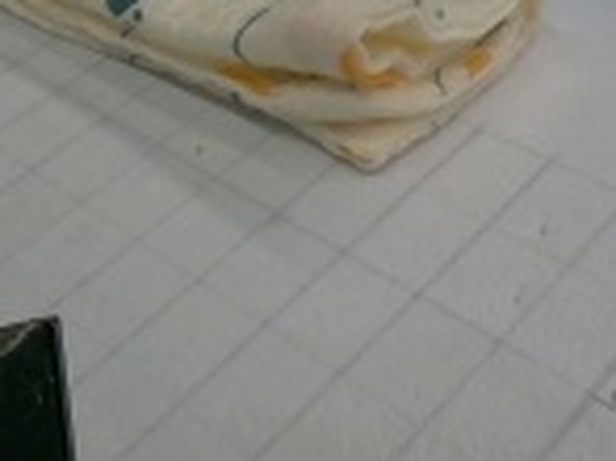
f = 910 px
Operator: Is the distance from the camera to pixel (253, 324) smaller than the distance from the camera to pixel (513, 60)? Return a boolean.
Robot: True
Operator: please estimate depth for pixel (303, 81)
Robot: 20.1 cm.
Operator: Please identify which of pixel (257, 400) and pixel (559, 173) is nearest the camera.
Robot: Pixel (257, 400).
Operator: Estimate the camera's range to pixel (228, 337).
Robot: 17.7 cm.
Operator: Report the depth value at pixel (559, 429).
Robot: 15.3 cm.
